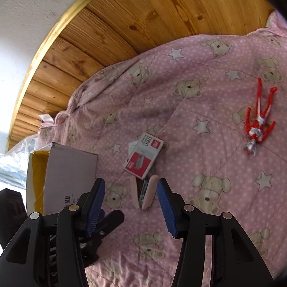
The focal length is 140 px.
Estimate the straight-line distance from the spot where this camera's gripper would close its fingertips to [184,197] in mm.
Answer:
102

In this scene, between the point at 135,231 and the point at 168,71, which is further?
the point at 168,71

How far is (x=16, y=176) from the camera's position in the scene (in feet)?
2.46

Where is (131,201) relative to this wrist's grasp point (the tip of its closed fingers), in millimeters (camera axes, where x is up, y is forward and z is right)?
(-66, 103, -7)

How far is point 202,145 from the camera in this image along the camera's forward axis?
0.630 feet

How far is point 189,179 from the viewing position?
0.621 ft

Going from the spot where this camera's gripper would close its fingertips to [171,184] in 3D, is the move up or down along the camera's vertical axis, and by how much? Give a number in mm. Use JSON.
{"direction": "down", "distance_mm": 24}

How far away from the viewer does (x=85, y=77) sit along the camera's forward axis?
0.32 m

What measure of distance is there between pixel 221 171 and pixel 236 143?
0.148ft

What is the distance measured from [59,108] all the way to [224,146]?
54.2cm

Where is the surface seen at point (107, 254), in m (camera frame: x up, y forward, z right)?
(-0.247, 0.221, -0.073)

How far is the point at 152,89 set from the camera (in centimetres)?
26.9

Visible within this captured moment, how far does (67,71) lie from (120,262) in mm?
479

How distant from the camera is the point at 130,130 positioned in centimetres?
27.2

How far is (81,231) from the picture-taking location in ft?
0.19

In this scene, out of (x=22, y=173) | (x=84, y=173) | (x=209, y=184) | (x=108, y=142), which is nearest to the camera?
(x=209, y=184)

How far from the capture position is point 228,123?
0.573 ft

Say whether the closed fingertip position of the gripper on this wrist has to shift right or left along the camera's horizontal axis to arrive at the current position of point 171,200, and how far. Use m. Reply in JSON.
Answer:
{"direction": "right", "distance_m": 0.033}

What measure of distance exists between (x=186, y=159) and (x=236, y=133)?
0.09m

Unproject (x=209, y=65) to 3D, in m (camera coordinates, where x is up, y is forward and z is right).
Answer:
(0.145, 0.203, 0.127)

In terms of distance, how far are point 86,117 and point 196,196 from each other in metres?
0.35

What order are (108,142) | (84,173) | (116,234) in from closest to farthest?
(116,234), (84,173), (108,142)

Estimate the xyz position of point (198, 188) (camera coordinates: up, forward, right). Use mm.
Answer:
(-64, 178, 81)

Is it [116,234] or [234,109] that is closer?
[234,109]

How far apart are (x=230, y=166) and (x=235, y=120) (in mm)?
68

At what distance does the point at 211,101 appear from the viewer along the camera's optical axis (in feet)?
0.64

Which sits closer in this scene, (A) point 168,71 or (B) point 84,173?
(A) point 168,71
